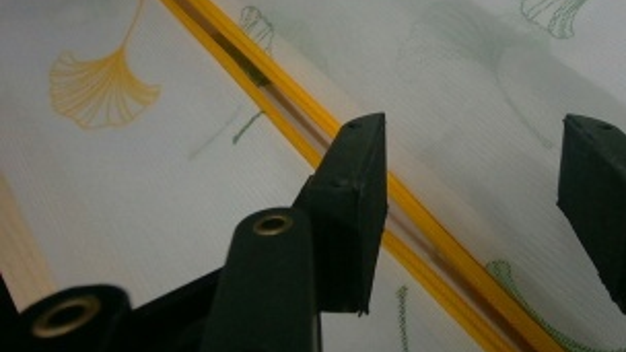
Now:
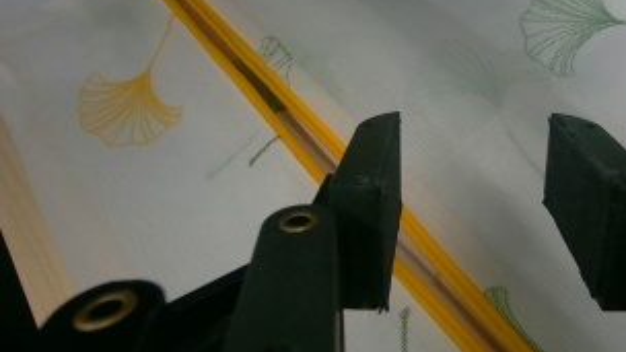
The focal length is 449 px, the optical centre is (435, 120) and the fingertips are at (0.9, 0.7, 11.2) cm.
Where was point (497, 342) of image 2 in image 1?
[497, 314]
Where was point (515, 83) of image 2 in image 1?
[512, 46]
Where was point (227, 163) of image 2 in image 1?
[210, 142]
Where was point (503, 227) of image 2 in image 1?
[504, 198]
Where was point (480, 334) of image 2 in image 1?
[481, 308]
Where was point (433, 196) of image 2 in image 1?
[428, 168]
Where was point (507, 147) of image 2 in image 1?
[506, 113]
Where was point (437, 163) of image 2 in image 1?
[431, 132]
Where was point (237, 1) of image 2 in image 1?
out of view
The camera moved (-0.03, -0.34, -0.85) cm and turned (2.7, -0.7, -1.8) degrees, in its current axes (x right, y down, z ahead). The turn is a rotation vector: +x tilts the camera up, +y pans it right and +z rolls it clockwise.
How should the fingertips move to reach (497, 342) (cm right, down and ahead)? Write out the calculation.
Match in image 1: (497, 314)
Lens distortion: small
With the camera's turn undone = (497, 314) rotated by (-2.7, 0.7, 1.8) degrees = (497, 342)
Disparity in x = 497 - 497 = 0 px, too small to triangulate
Depth by eye ≈ 12.0 cm
Right of the camera = (x - centre x) · depth / focal length = (497 - 435) · 12.0 / 449 = 1.7 cm
Down from the camera = (y - centre y) · depth / focal length = (342 - 120) · 12.0 / 449 = 5.9 cm
From the fingertips = (right, down, depth) - fingertips = (1.7, 5.9, 12.0) - (0.9, 0.7, 11.2) = (0.8, 5.2, 0.8) cm
Would the fingertips close on that exact spot? no
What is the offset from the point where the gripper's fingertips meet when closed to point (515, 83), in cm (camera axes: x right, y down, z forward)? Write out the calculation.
Match in image 1: (512, 46)
Lens distortion: small
With the camera's turn undone = (512, 46) rotated by (-2.7, 0.7, 1.8) degrees = (519, 70)
Disparity in y = 70 - 83 = -13 px
Pixels from centre = 70 - 120 = -50 px
Depth = (focal length · move down - pixels from centre · move ahead) / disparity = (449 · (-0.34) - (-50) · (-0.85)) / (-13) = (-152.66 - 42.5) / (-13) = -195.16 / (-13) = 15.0 cm
Right of the camera = (x - centre x) · depth / focal length = (515 - 435) · 15.0 / 449 = 2.7 cm
Down from the camera = (y - centre y) · depth / focal length = (83 - 120) · 15.0 / 449 = -1.2 cm
From the fingertips = (right, down, depth) - fingertips = (2.7, -1.2, 15.0) - (0.9, 0.7, 11.2) = (1.8, -1.9, 3.8) cm
Would the fingertips close on that exact spot? no
